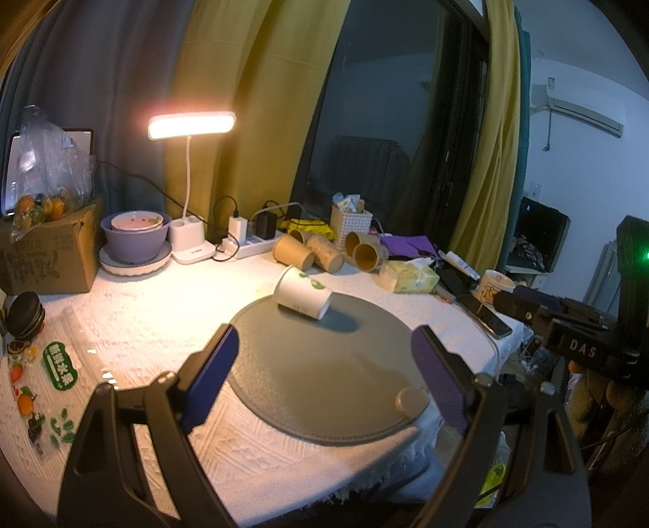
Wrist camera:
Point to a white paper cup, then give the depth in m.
(304, 296), 0.411 metres
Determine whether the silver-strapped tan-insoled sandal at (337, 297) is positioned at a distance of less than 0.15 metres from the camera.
can't see any silver-strapped tan-insoled sandal
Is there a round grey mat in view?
yes
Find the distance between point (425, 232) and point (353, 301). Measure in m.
1.021 metres
